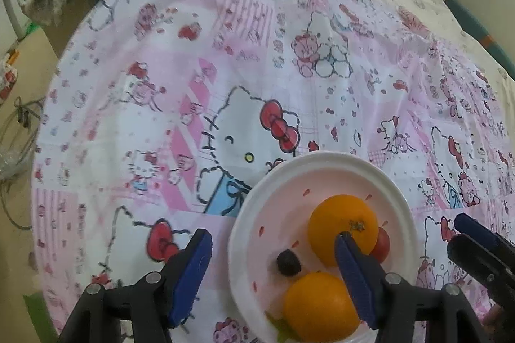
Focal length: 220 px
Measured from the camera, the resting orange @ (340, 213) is 17 centimeters away.
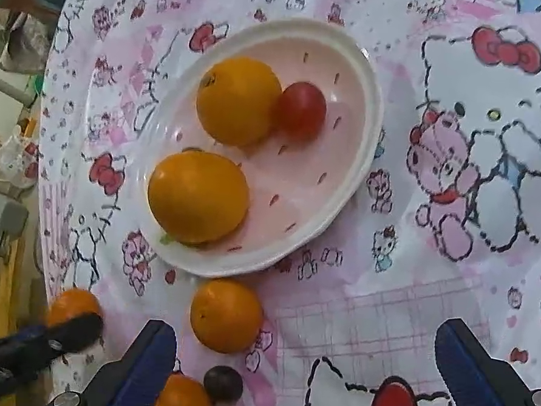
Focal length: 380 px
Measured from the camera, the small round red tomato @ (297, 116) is 23 centimeters away.
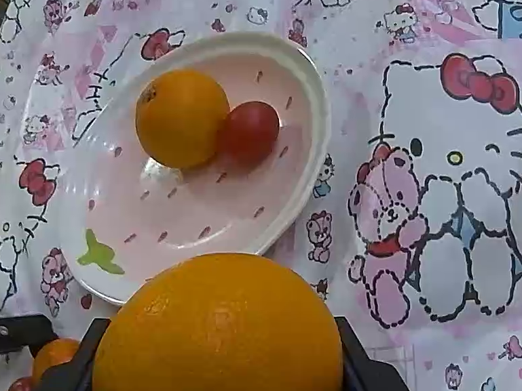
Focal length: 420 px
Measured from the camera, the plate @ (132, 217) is 28 centimeters away.
